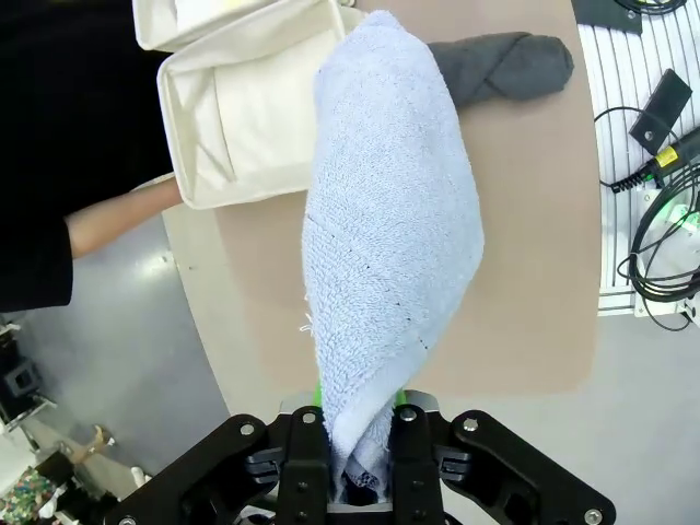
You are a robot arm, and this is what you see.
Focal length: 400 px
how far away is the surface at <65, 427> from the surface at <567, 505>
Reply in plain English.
5.33 m or so.
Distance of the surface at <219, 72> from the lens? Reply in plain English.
The camera is 0.54 m from the surface at <219, 72>.
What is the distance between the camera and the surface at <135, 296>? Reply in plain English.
Its depth is about 2.19 m.
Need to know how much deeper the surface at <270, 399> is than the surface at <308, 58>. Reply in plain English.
1.52 m farther.
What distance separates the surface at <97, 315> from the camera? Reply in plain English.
That's 2.42 m.
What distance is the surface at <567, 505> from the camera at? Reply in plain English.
0.07 m.
